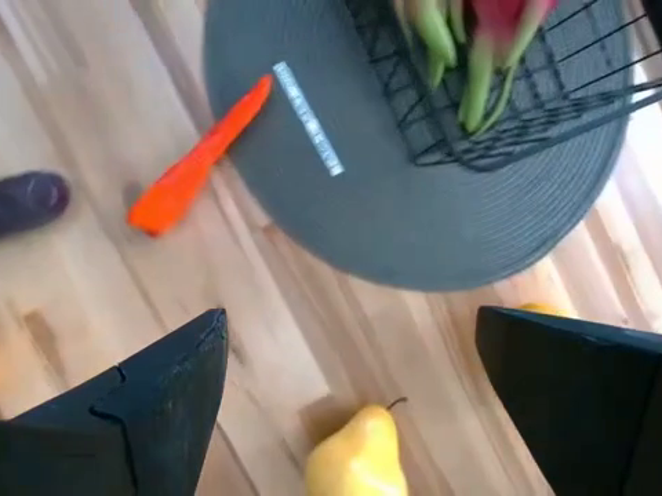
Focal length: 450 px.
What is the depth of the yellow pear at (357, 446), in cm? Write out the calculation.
Real size: about 6.1 cm
Edge pixels: (314, 447), (398, 446)
Size in pixels = sqrt((398 - 314)^2 + (447 - 446)^2) = 84 px
Distance from the camera = focal length * real size / size in pixels = 450 * 6.1 / 84 = 32.7 cm
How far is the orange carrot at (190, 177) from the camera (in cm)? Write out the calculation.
Real size: about 13.0 cm
Edge pixels: (138, 229), (260, 111)
Size in pixels = sqrt((260 - 138)^2 + (229 - 111)^2) = 170 px
Distance from the camera = focal length * real size / size in pixels = 450 * 13.0 / 170 = 34.4 cm
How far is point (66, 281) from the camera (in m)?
0.330
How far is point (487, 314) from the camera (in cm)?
10.1
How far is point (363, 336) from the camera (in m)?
0.367
